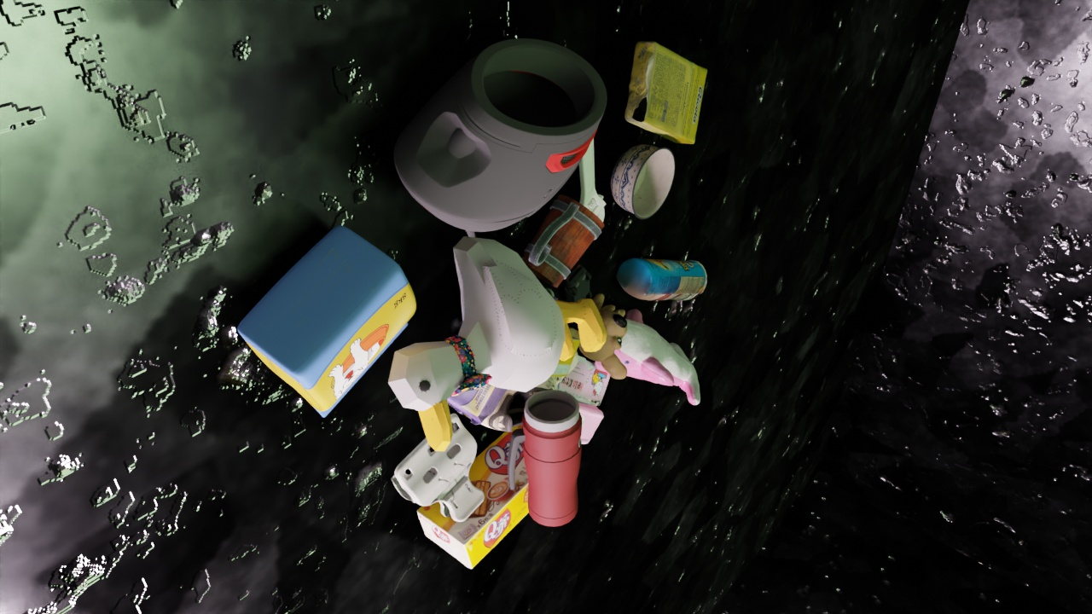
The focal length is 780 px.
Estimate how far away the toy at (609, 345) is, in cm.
128.0
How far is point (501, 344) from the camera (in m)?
0.87
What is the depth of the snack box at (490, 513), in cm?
122.6
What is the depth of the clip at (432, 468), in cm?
113.3
